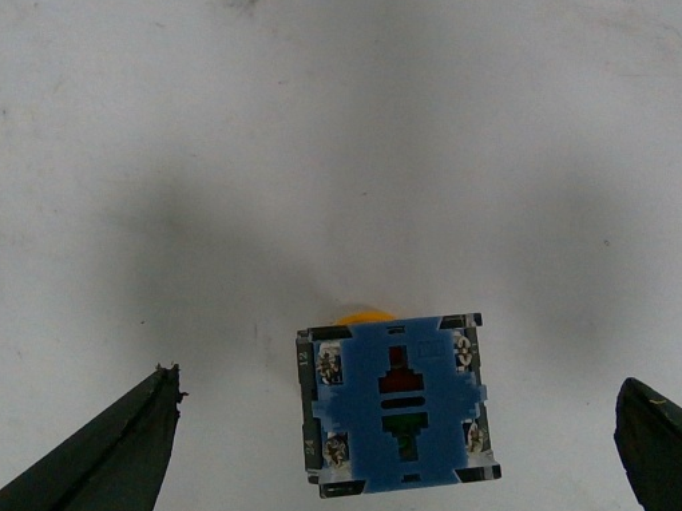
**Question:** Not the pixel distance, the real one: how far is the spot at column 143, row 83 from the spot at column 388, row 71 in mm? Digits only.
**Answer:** 84

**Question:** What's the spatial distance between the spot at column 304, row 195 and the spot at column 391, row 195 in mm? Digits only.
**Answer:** 29

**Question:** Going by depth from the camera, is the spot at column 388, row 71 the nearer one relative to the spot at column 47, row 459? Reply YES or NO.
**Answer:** NO.

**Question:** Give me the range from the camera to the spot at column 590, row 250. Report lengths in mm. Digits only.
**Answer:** 176

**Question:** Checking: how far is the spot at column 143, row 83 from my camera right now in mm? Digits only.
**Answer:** 181

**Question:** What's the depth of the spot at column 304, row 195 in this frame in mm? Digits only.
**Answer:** 176

